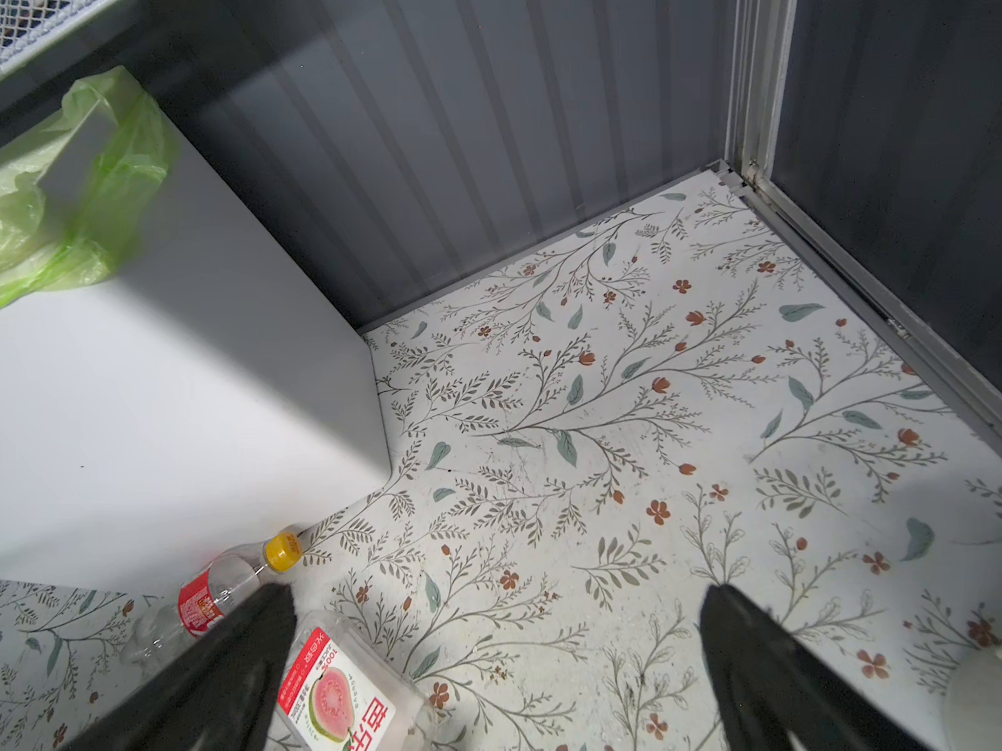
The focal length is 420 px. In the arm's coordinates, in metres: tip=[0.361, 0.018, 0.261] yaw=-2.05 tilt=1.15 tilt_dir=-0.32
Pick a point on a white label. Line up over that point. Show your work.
White label: at (338, 710)
Where the gripper would land: (623, 675)
Offset right in the image ~ -0.189 m
Offset up in the image ~ -0.016 m
Image right, in the arm's axes = (cos(yaw), sin(yaw)) = (cos(-2.05), sin(-2.05)) = (-0.461, -0.887)
Image up, in the arm's axes = (-sin(yaw), cos(yaw)) = (0.887, -0.461)
Move = offset right * image right + offset up * image up = -0.189 * (-0.461, -0.887) + (-0.016) * (0.887, -0.461) = (0.073, 0.175) m
New position = tip + move = (0.361, 0.018) + (0.073, 0.175) = (0.434, 0.193) m
Length of the move = sqrt(0.073**2 + 0.175**2) = 0.190 m
Lined up to begin with (within 0.02 m)? 0.190 >= 0.02, so no
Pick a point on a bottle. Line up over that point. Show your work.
Bottle: at (246, 567)
Where the gripper would land: (623, 675)
Offset right in the image ~ -0.322 m
Offset up in the image ~ 0.085 m
Image right, in the arm's axes = (cos(yaw), sin(yaw)) = (cos(-2.05), sin(-2.05)) = (-0.461, -0.887)
Image up, in the arm's axes = (-sin(yaw), cos(yaw)) = (0.887, -0.461)
Move = offset right * image right + offset up * image up = -0.322 * (-0.461, -0.887) + 0.085 * (0.887, -0.461) = (0.224, 0.246) m
New position = tip + move = (0.361, 0.018) + (0.224, 0.246) = (0.585, 0.264) m
Length of the move = sqrt(0.224**2 + 0.246**2) = 0.333 m
Lined up to begin with (within 0.02 m)? 0.333 >= 0.02, so no
